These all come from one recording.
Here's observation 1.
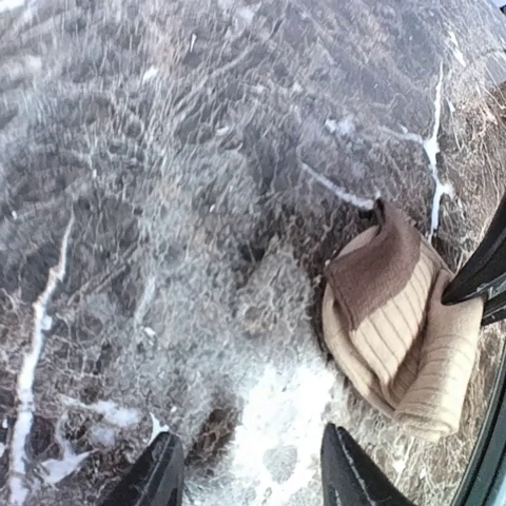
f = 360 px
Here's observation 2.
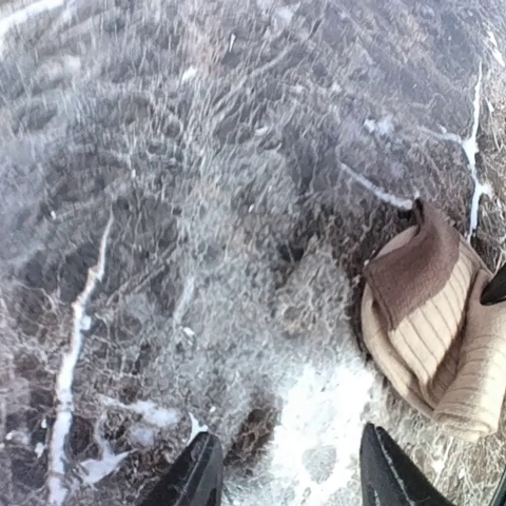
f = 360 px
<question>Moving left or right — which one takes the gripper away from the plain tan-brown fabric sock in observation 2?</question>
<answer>left</answer>
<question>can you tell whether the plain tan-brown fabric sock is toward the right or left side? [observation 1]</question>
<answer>right</answer>
